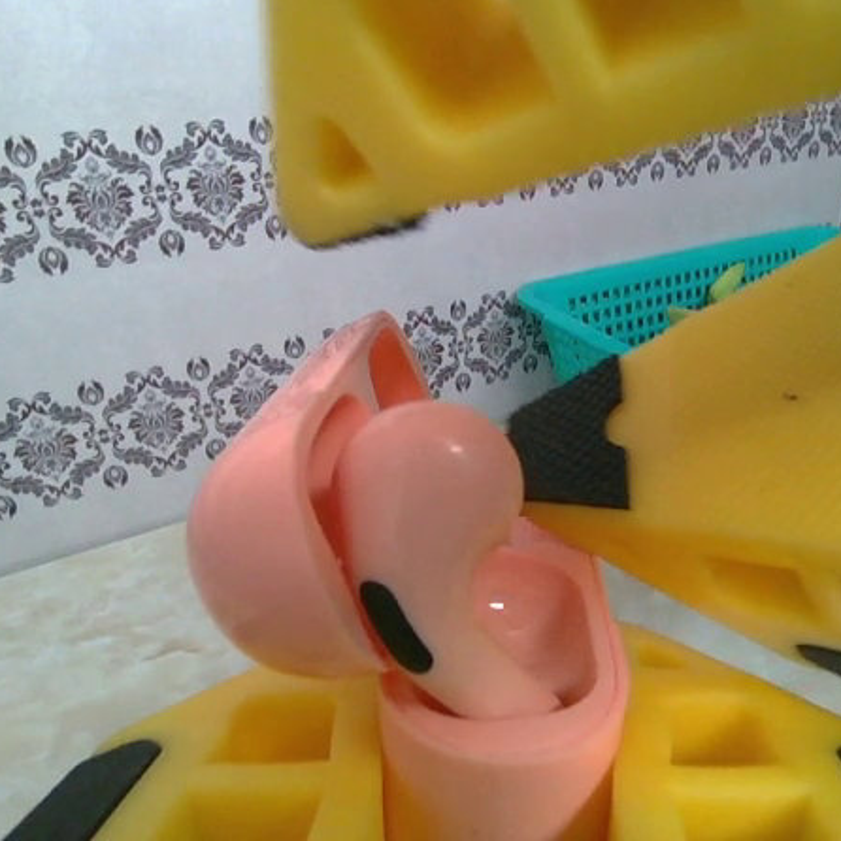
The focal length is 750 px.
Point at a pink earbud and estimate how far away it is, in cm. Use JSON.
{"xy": [430, 483], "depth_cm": 5.3}
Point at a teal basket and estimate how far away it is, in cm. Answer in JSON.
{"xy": [602, 312], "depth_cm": 57.3}
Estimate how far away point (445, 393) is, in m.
0.547
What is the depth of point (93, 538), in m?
0.452
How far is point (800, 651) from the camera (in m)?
0.075
